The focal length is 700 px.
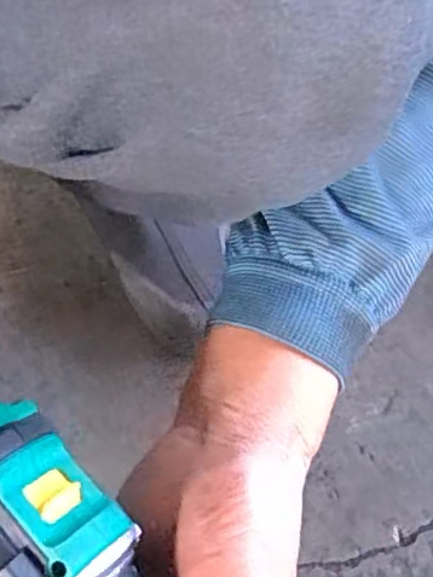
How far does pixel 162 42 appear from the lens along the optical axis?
0.174 m

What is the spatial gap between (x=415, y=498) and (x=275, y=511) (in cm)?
30.5

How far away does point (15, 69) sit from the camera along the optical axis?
226mm

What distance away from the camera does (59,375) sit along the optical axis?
1.815 feet

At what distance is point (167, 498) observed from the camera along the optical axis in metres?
0.273

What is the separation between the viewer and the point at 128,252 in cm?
55.3

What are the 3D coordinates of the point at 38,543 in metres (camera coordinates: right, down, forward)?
(-0.055, 0.080, 0.224)

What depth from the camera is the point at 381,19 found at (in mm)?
186

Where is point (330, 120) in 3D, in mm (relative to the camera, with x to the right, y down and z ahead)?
(34, -49, 202)

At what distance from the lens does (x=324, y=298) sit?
29.9 centimetres

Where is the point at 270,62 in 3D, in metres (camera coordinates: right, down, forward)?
(0.014, -0.059, 0.180)

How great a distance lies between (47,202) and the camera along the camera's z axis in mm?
621

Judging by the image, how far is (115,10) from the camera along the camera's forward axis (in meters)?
0.174
